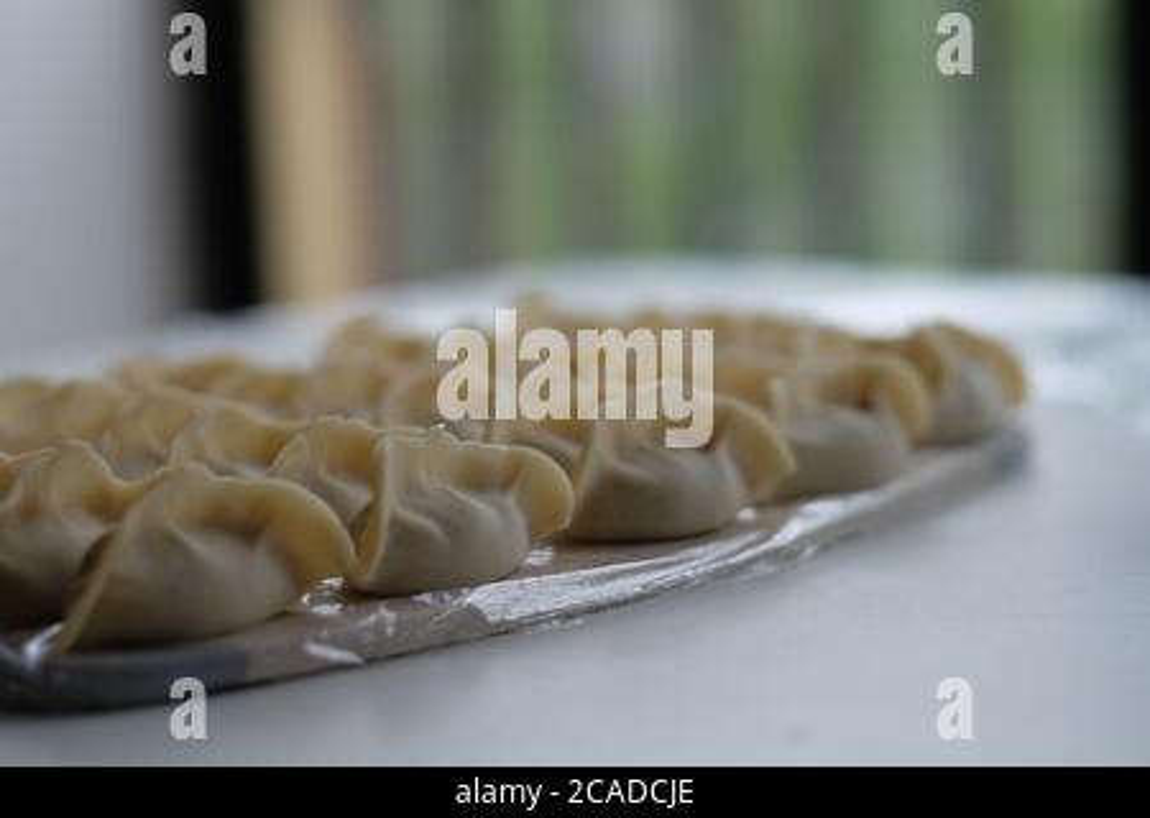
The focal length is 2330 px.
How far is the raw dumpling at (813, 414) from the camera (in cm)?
65.7
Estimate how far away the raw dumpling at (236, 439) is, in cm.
60.0
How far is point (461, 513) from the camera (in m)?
0.550
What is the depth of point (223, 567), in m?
0.510
